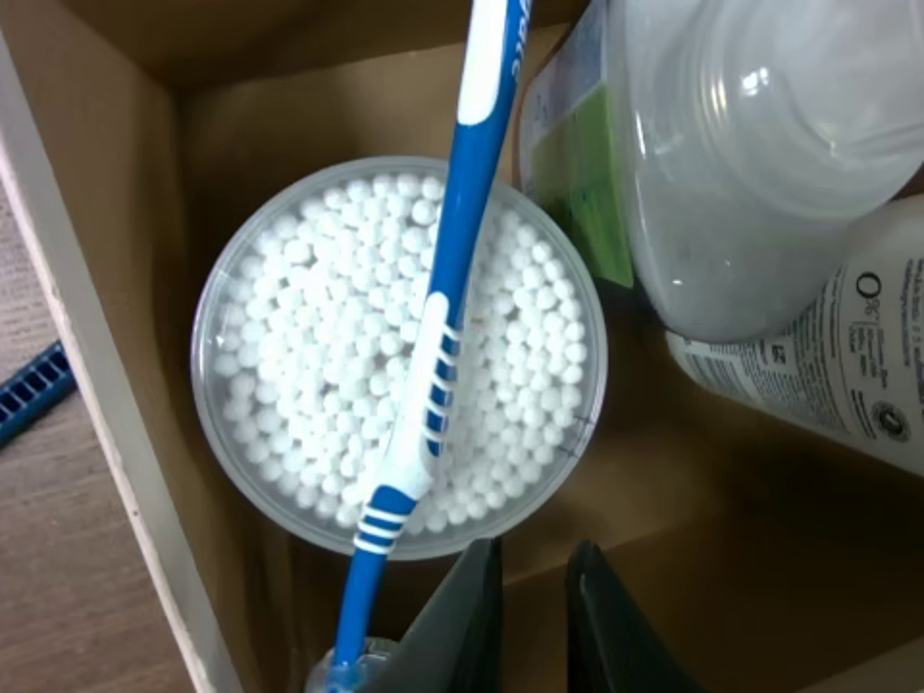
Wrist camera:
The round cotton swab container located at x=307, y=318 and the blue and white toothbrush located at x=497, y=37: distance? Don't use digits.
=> Six centimetres.
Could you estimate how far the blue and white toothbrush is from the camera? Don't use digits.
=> Ten centimetres.
